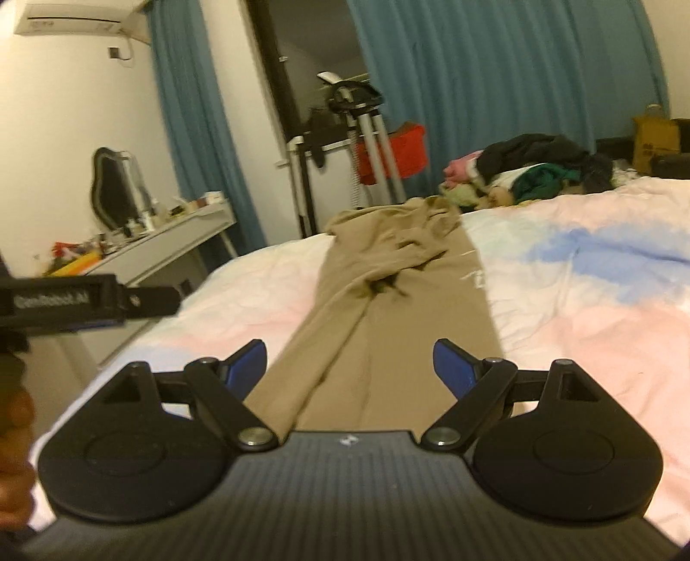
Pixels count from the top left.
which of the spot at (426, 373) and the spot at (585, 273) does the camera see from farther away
the spot at (585, 273)

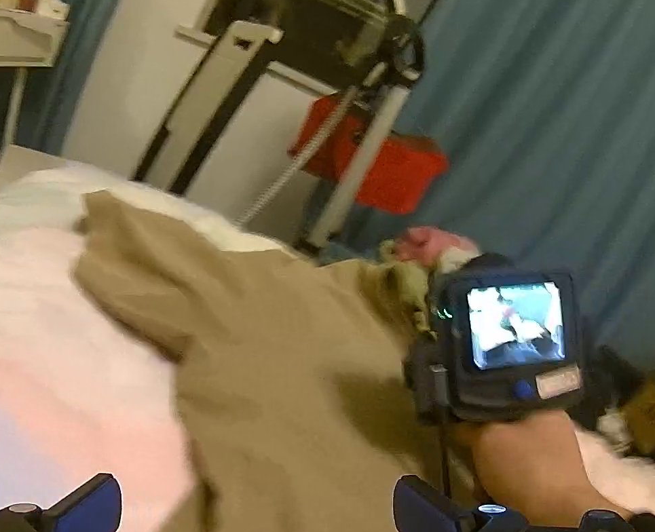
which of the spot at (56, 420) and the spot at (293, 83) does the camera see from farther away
the spot at (293, 83)

